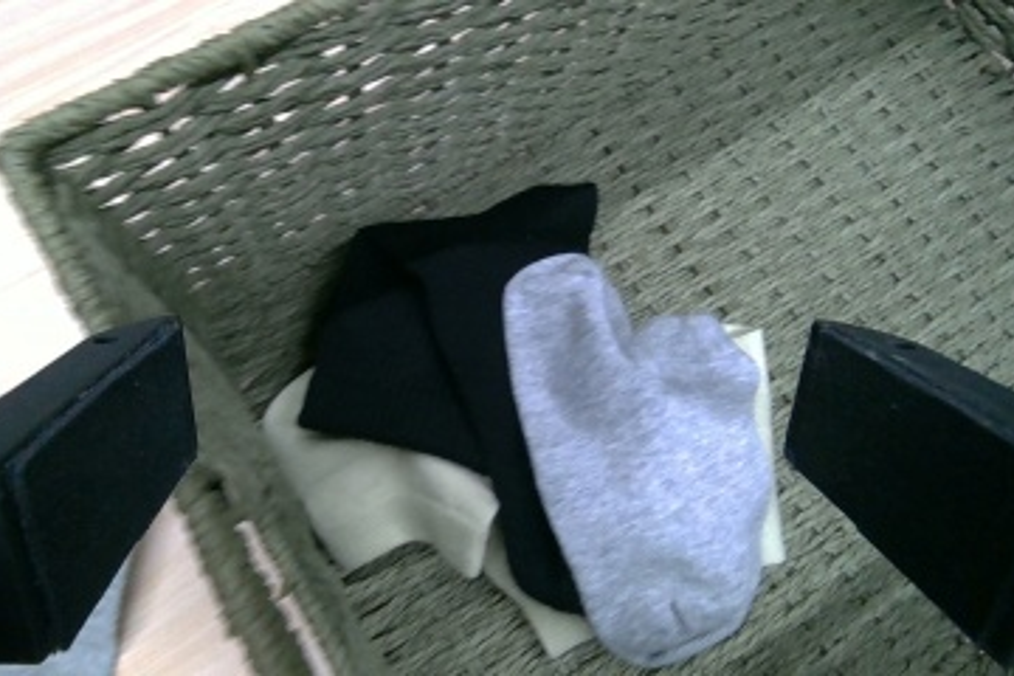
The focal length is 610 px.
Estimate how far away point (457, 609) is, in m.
0.21
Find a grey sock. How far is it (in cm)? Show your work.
Pixel: (652, 471)
Endpoints: (536, 479), (752, 425)
Size in pixels = √((752 - 536)² + (479 - 425)²) = 223 px
Real size ≈ 6.9 cm
Depth = focal length × real size / size in pixels = 610 × 6.9 / 223 = 18.9 cm
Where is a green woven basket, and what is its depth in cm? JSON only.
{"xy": [801, 136], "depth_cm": 27.2}
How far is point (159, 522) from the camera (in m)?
0.22
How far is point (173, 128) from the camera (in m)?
0.15
